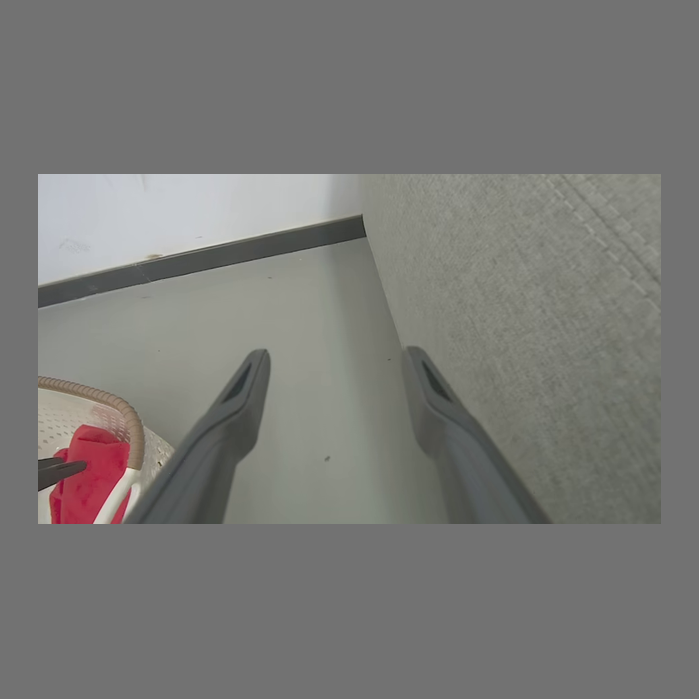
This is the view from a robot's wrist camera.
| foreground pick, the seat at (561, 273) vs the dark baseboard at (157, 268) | The seat |
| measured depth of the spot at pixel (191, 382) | 443mm |
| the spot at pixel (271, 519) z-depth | 351mm |
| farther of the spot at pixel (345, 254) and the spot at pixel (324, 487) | The spot at pixel (345, 254) |
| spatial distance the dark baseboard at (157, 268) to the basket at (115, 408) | 339mm |
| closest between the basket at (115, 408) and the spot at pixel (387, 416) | The basket at (115, 408) |
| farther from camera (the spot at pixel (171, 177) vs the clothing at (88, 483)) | The spot at pixel (171, 177) |
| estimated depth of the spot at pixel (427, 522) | 343mm |
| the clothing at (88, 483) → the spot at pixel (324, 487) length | 238mm |
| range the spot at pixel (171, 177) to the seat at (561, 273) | 469mm |
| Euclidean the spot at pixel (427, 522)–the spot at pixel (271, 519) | 162mm |
